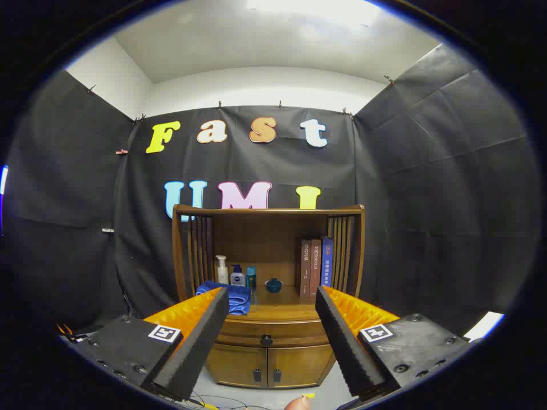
Q1. Range to point column 211, row 288?
A1. Point column 211, row 288 sits about 56.5 cm away.

Q2. Range to point column 387, row 303?
A2. Point column 387, row 303 sits about 84.2 cm away.

Q3. Range to the countertop at column 278, row 312?
A3. The countertop at column 278, row 312 sits about 52.4 cm away.

Q4. Range to point column 364, row 179?
A4. Point column 364, row 179 sits about 126.7 cm away.

Q5. Range to point column 377, row 244?
A5. Point column 377, row 244 sits about 108.0 cm away.

Q6. Range to point column 325, row 131?
A6. Point column 325, row 131 sits about 139.6 cm away.

Q7. Find out if point column 302, row 144 is farther than 60 cm from the camera
Answer yes or no.
A7. Yes

Q8. what depth is point column 400, row 306 at
A8. It's about 73.0 cm away.

